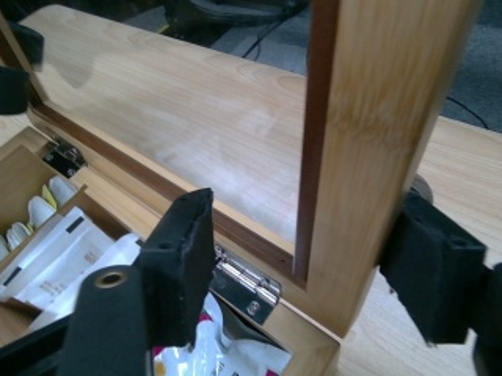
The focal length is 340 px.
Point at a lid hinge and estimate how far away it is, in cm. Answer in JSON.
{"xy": [242, 285], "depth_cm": 13.9}
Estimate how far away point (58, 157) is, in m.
0.200
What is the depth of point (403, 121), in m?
0.062
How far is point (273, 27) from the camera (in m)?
1.525
